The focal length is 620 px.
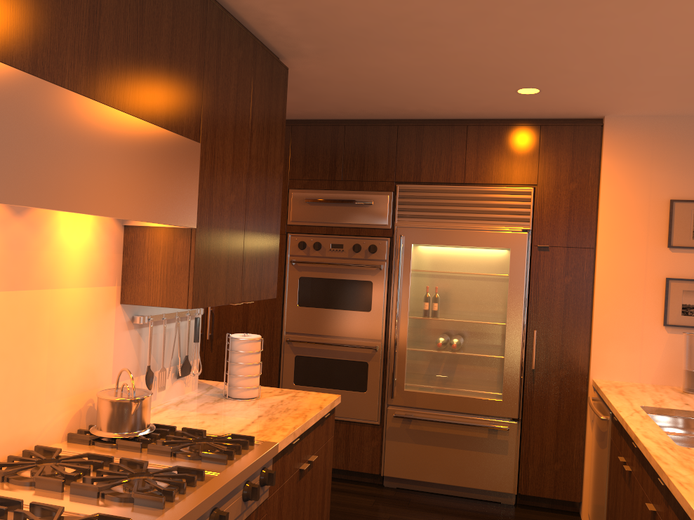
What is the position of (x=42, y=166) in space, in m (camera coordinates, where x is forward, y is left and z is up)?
(1.55, 0.76, 0.23)

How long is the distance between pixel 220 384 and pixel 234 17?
176 centimetres

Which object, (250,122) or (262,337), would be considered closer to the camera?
(250,122)

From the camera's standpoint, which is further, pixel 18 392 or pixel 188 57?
pixel 188 57

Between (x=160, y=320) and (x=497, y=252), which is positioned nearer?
(x=160, y=320)

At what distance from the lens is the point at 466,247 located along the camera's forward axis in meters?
4.20

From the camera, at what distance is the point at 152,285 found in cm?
237

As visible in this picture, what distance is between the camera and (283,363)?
14.8ft

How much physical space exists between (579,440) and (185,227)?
301 cm

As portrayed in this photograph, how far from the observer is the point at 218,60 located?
244cm

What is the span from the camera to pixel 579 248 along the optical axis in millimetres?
4037

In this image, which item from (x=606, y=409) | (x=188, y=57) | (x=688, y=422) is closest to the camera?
(x=188, y=57)

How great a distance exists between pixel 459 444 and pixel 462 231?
143 centimetres

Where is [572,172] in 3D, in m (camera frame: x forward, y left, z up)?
(4.04, -1.46, 0.57)

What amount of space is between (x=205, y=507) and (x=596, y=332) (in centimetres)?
301

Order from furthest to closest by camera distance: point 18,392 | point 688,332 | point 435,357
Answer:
point 435,357 > point 688,332 > point 18,392

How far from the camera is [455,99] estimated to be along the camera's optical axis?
12.3 feet

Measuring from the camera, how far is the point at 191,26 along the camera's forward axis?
2229 mm

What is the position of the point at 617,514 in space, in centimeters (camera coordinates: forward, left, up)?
(305, -133, -126)

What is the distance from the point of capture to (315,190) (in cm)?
447

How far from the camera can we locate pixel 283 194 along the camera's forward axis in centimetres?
453

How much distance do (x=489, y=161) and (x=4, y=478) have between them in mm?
3334

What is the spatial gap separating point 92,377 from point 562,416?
2.98 meters
